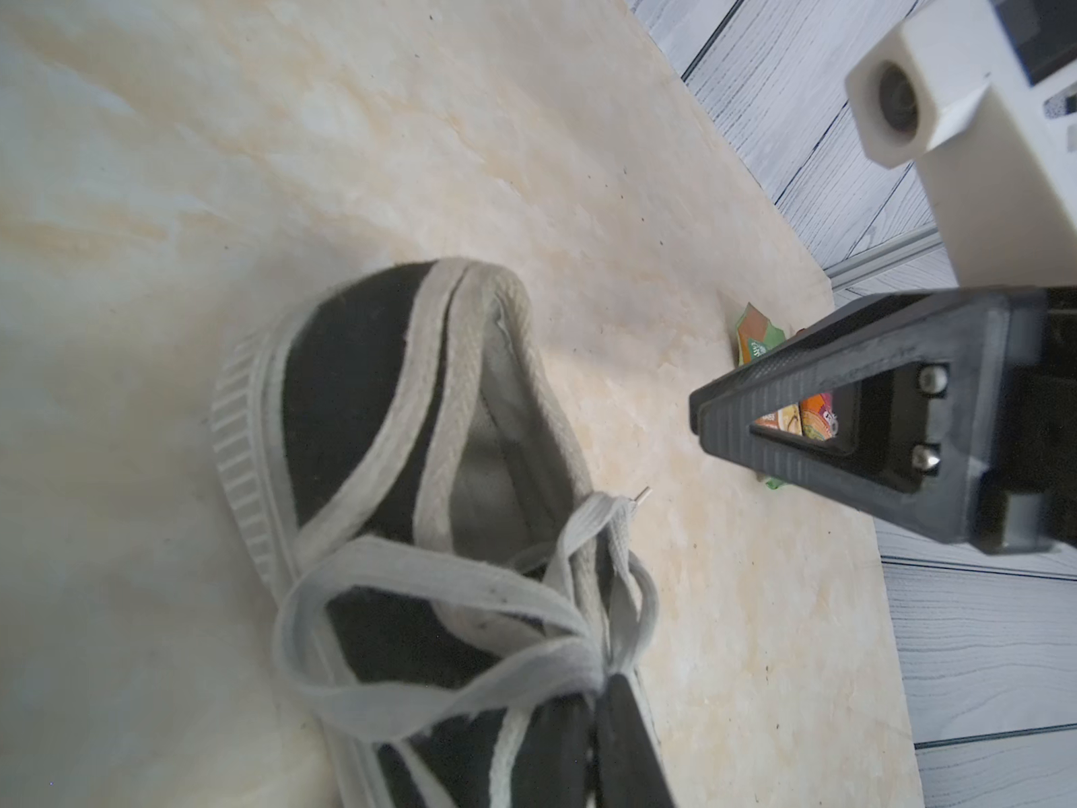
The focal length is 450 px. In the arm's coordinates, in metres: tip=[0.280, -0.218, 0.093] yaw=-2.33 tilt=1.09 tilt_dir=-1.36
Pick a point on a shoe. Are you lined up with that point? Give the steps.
Shoe: at (374, 531)
Spot straight below the gripper: (399, 656)
Error right in the image ≈ -0.043 m
Error up in the image ≈ 0.027 m
Image right, in the arm's axes = (cos(yaw), sin(yaw)) = (cos(-2.33), sin(-2.33)) = (-0.688, -0.725)
Image up, in the arm's axes = (-sin(yaw), cos(yaw)) = (0.725, -0.688)
Move = error right × image right + error up × image up = -0.043 × (-0.688, -0.725) + 0.027 × (0.725, -0.688) = (0.049, 0.013) m
Goal = tip + move = (0.280, -0.218) + (0.049, 0.013) = (0.329, -0.205) m
Length of the move = √(0.049² + 0.013²) = 0.051 m
Lined up (within 0.02 m)? 0.051 ≥ 0.02, so no
